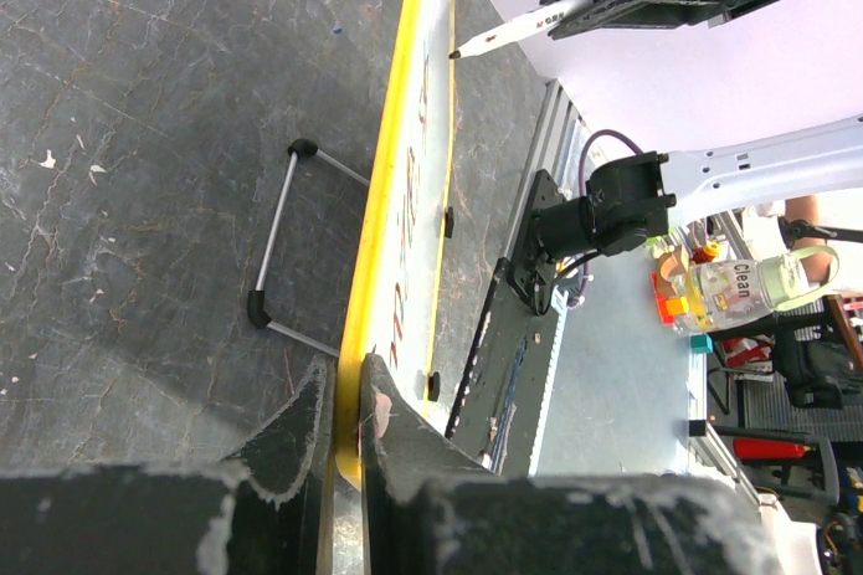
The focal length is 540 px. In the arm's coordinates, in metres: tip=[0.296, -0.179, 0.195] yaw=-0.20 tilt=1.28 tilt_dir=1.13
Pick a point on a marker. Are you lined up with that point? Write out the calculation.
Marker: at (502, 36)
Spot straight below the gripper: (130, 419)
Offset right in the picture ≈ 0.085 m
Offset up in the picture ≈ 0.161 m
Picture right, in the arm's axes = (cos(yaw), sin(yaw)) = (cos(-0.20), sin(-0.20)) = (0.980, -0.199)
Picture up, in the arm's axes = (-sin(yaw), cos(yaw)) = (0.199, 0.980)
Move = offset right * picture right + offset up * picture up = 0.085 * (0.980, -0.199) + 0.161 * (0.199, 0.980) = (0.115, 0.141) m
Goal = tip + move = (0.296, -0.179) + (0.115, 0.141) = (0.411, -0.038) m
Length of the move = sqrt(0.115^2 + 0.141^2) = 0.182 m
Lined up (within 0.02 m)? 0.182 >= 0.02, so no
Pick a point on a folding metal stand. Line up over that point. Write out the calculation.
Folding metal stand: at (304, 148)
Spot straight below the gripper: (130, 419)
Offset right in the picture ≈ 0.104 m
Offset up in the picture ≈ 0.209 m
Picture right, in the arm's axes = (cos(yaw), sin(yaw)) = (cos(-0.20), sin(-0.20)) = (0.980, -0.199)
Picture up, in the arm's axes = (-sin(yaw), cos(yaw)) = (0.199, 0.980)
Move = offset right * picture right + offset up * picture up = 0.104 * (0.980, -0.199) + 0.209 * (0.199, 0.980) = (0.144, 0.184) m
Goal = tip + move = (0.296, -0.179) + (0.144, 0.184) = (0.440, 0.005) m
Length of the move = sqrt(0.144^2 + 0.184^2) = 0.234 m
Lined up to begin with (within 0.02 m)? 0.234 >= 0.02, so no
